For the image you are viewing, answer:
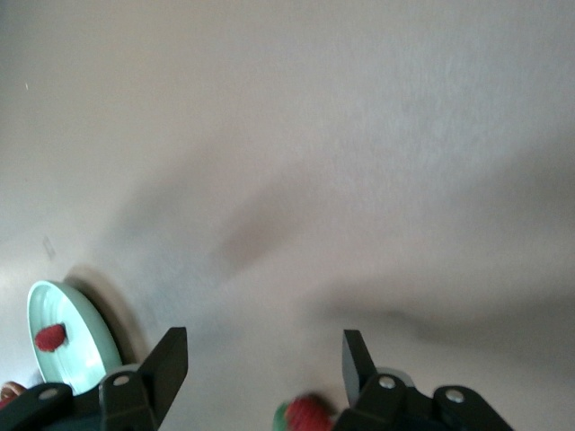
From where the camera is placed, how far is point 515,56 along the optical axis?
0.13m

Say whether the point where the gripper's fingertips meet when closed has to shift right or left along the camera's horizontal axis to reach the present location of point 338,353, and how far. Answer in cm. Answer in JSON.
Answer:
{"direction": "right", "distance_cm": 3.9}

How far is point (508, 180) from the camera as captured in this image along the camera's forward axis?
0.14 meters

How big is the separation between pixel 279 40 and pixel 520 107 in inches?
4.63

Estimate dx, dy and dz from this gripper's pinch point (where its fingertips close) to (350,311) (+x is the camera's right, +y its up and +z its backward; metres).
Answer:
(0.044, 0.009, -0.025)

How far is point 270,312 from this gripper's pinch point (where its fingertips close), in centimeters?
6.0

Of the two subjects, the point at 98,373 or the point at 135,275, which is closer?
the point at 135,275

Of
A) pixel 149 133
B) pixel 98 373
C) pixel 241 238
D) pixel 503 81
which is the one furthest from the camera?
pixel 98 373

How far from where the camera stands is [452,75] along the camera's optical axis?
5.48 inches

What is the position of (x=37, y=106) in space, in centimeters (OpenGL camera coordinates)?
(-26.5, 11.6, -36.2)

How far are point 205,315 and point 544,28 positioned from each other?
0.830ft

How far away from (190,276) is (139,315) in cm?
9.7

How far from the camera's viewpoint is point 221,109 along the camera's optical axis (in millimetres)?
214

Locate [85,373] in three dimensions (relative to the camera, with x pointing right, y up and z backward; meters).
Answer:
(-0.244, -0.188, -0.412)

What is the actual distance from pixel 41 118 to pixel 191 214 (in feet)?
0.80

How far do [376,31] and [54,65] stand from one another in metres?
0.32

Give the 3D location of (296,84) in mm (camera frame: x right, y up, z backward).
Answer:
(4, 69, -181)

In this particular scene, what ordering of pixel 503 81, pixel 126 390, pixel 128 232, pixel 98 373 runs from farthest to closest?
pixel 98 373 → pixel 128 232 → pixel 503 81 → pixel 126 390

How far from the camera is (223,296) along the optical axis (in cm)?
24.7

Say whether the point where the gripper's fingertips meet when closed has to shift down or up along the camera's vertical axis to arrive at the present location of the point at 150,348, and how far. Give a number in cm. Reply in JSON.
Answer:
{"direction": "down", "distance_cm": 6.4}

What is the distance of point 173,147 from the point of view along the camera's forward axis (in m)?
0.25

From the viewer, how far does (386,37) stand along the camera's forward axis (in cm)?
15.1

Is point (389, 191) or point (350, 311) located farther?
point (350, 311)

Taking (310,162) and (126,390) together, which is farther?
(310,162)

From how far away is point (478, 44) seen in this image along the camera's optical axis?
5.20 inches

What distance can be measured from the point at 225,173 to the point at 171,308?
137 mm

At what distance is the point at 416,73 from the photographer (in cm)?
14.7
